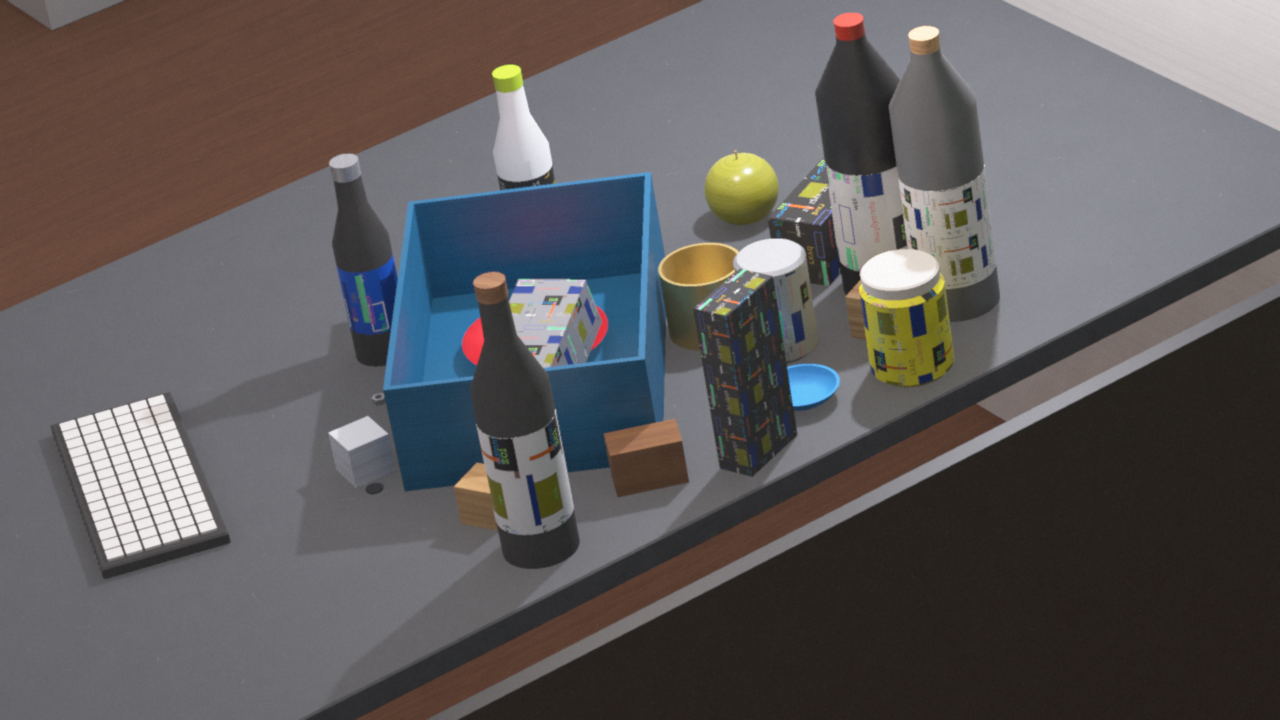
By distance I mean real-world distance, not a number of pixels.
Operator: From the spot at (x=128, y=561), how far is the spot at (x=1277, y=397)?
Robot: I get 113 centimetres.
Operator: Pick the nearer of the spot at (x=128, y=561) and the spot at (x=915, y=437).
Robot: The spot at (x=128, y=561) is nearer the lens.
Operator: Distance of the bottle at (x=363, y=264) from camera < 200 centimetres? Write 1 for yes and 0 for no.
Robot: 0
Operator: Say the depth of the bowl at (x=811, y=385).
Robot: Somewhere near 424 centimetres.
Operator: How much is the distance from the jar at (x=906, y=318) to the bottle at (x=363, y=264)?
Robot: It's about 58 centimetres.
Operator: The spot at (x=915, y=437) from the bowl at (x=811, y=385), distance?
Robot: 109 centimetres or so.
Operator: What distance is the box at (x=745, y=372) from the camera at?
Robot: Estimated at 407 centimetres.
